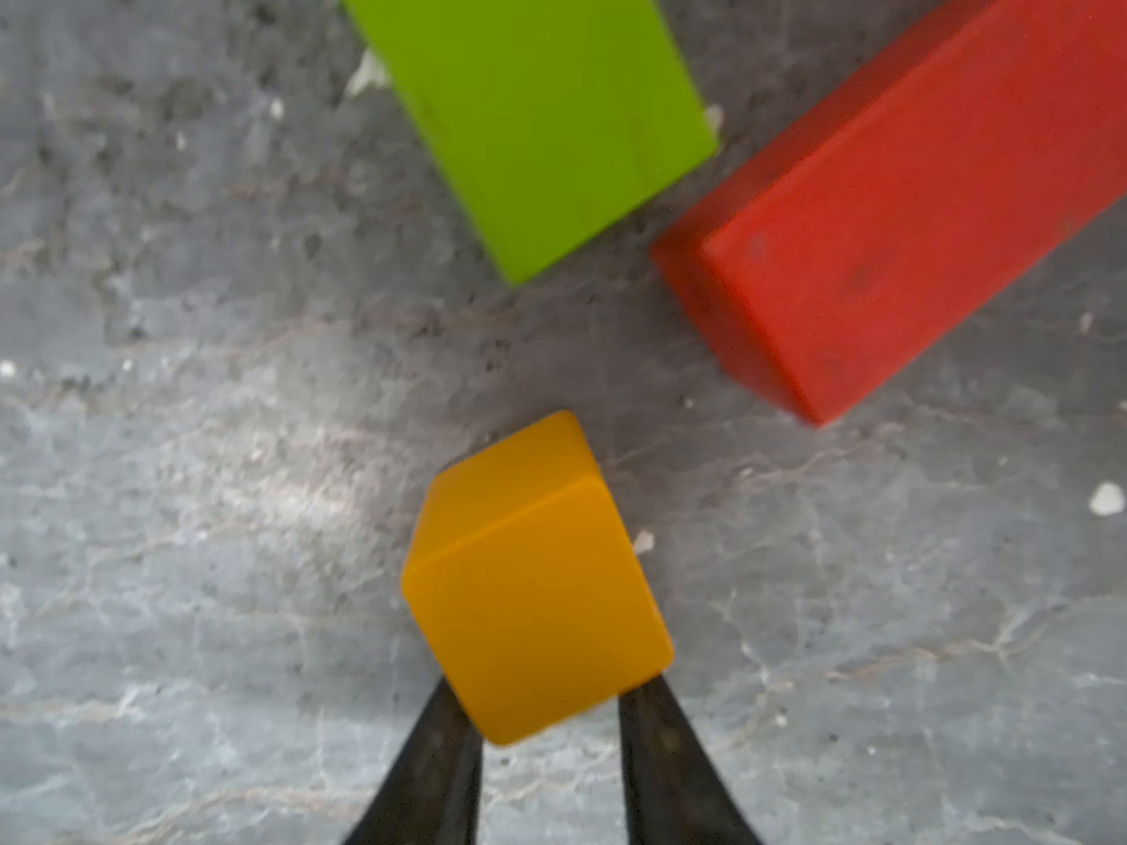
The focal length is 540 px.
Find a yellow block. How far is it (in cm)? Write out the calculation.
Pixel: (526, 593)
Edges: (421, 629), (627, 536)
Apparent size = sqrt((627 - 421)**2 + (629 - 536)**2) = 226 px
Actual size ~ 2.9 cm
Distance from the camera = focal length * actual size / apparent size = 540 * 2.9 / 226 = 6.9 cm
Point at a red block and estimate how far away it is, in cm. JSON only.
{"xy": [1022, 107], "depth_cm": 6.5}
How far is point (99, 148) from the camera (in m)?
0.084
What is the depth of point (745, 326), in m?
0.069
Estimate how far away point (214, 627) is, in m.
0.101
